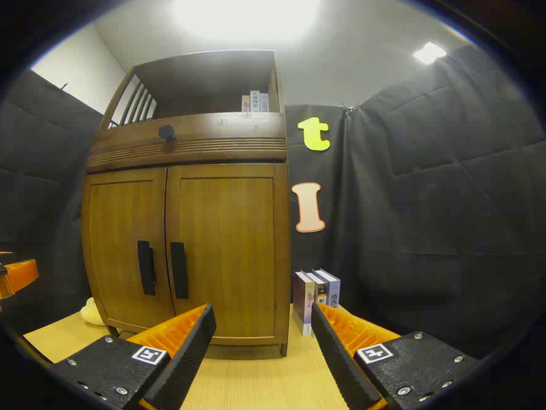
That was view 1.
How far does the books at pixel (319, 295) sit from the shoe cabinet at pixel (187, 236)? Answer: I get 44.5 cm.
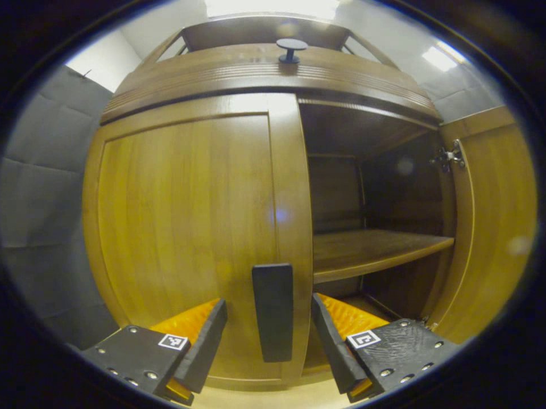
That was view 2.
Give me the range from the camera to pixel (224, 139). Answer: 10.9 cm or so.
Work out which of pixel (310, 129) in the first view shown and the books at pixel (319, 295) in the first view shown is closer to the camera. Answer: That would be the books at pixel (319, 295) in the first view shown.
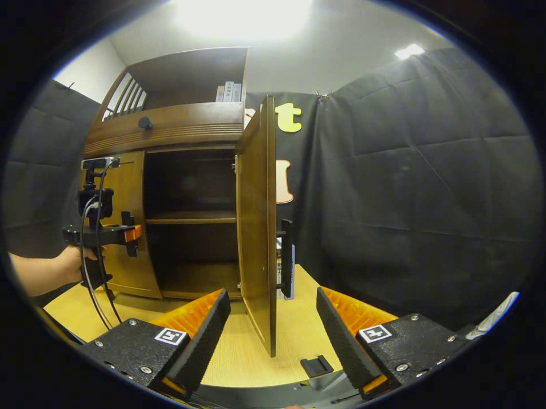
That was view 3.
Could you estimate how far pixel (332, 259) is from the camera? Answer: I'd estimate 90.9 cm.
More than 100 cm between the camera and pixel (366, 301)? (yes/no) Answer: No
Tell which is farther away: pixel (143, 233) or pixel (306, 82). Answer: Pixel (306, 82) sits farther back.
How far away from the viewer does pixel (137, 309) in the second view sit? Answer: Maybe 9.6 cm.
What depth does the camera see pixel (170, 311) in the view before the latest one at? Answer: Roughly 9.9 cm from the viewpoint.
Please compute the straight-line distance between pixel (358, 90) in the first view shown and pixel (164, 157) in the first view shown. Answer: I get 165.6 cm.
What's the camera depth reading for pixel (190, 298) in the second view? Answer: It's 10.2 cm away.
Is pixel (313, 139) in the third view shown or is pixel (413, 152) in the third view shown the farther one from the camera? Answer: Pixel (313, 139) in the third view shown, it's more distant.
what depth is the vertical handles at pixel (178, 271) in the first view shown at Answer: About 37.6 cm.
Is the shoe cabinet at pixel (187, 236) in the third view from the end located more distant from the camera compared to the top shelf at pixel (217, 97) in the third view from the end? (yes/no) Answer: No
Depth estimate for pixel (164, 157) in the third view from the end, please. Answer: Approximately 41.6 cm.
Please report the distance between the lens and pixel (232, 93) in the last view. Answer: Looks like 68.3 cm.
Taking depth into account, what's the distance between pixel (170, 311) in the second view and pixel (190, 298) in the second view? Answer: 2.7 cm or so.
